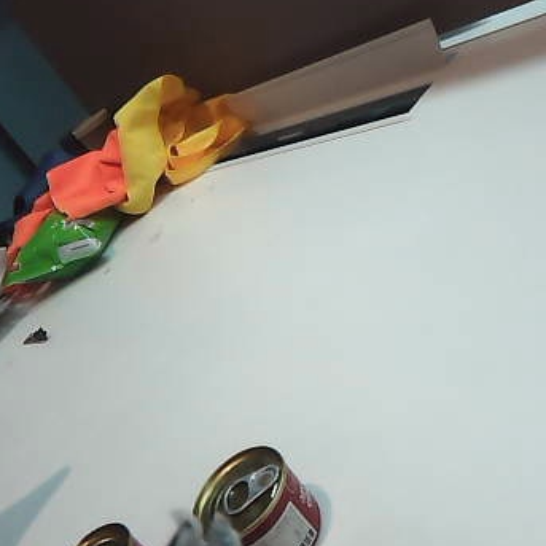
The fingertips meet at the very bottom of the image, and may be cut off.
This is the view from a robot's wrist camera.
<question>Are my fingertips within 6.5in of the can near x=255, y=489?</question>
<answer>no</answer>
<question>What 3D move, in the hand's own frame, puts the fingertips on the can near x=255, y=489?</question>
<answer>left by 0.2in, then down by 8.0in, then forward by 6.9in</answer>
